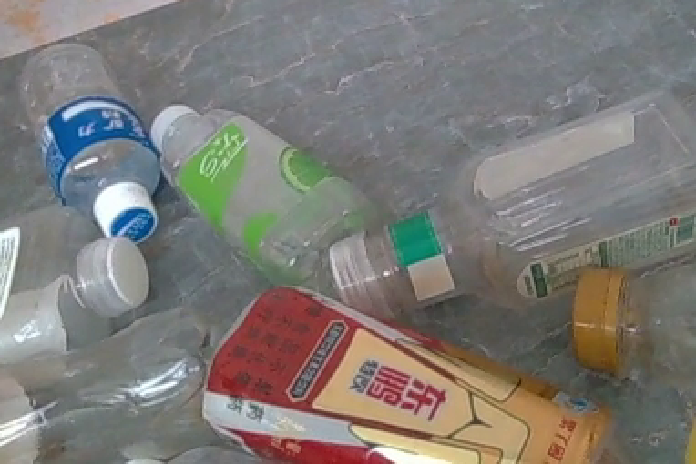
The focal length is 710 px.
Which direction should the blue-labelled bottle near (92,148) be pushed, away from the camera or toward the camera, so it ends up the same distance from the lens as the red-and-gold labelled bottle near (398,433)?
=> Toward the camera
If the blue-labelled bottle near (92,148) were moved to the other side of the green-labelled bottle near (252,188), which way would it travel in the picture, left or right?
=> Right
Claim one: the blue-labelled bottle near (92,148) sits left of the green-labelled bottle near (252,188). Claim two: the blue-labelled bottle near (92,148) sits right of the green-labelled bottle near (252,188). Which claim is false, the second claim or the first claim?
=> The second claim
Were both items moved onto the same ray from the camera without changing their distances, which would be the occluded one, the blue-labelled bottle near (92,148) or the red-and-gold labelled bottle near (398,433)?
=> The blue-labelled bottle
